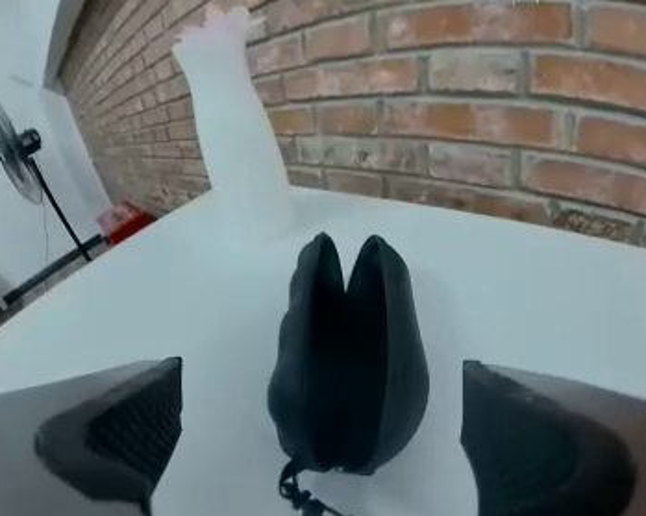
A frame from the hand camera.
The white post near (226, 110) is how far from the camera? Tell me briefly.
Its depth is about 25.4 cm.

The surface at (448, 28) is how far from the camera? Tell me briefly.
Its depth is about 24.4 cm.

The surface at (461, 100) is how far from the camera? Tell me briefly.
Its depth is about 28.9 cm.

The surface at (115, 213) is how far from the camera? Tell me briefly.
Its depth is about 115.6 cm.

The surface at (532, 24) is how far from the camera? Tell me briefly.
Its depth is about 19.3 cm.

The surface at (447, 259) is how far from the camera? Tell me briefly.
Its depth is about 26.1 cm.

